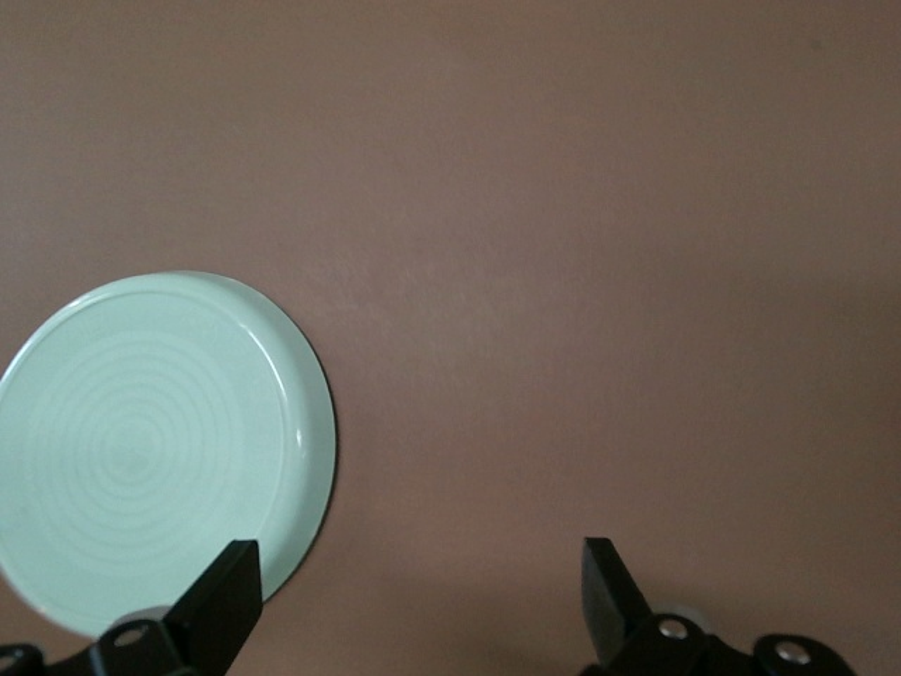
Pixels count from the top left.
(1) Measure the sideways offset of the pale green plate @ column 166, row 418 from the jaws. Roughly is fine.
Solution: Roughly 0.12 m left.
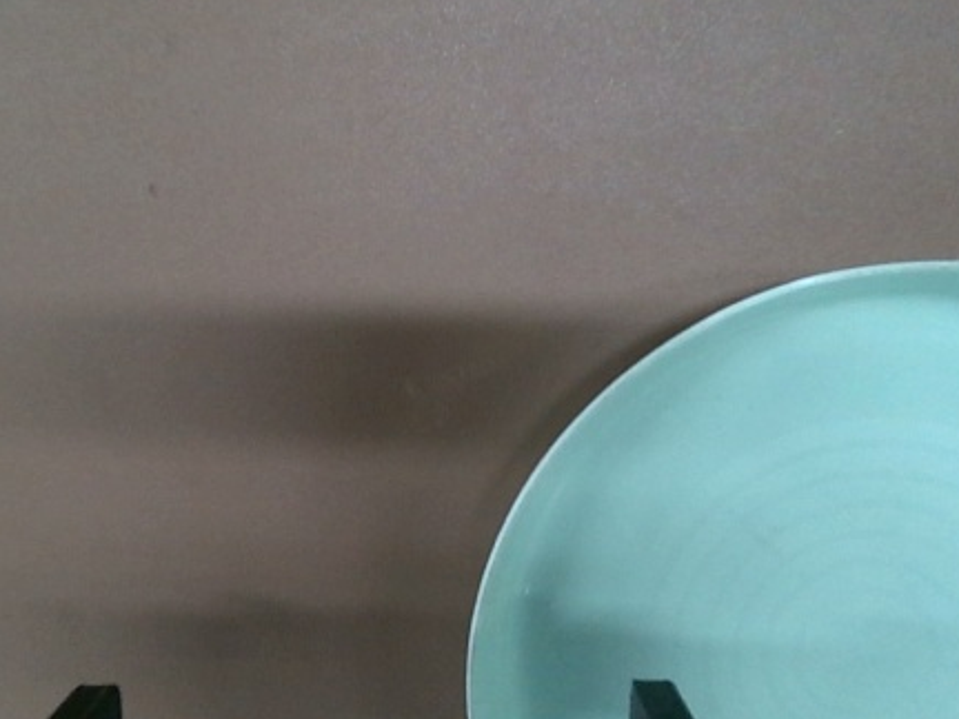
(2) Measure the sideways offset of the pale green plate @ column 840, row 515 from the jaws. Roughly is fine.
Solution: Roughly 0.10 m right.
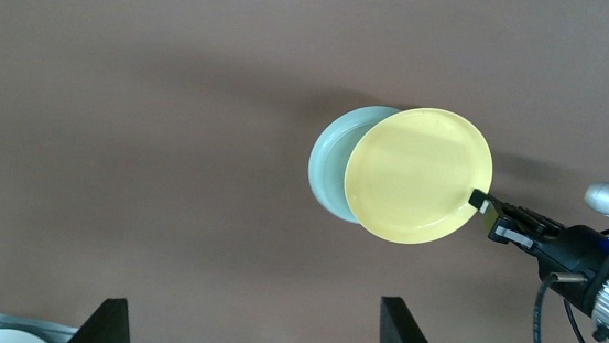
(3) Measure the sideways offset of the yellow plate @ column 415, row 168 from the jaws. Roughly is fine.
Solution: Roughly 0.18 m right.
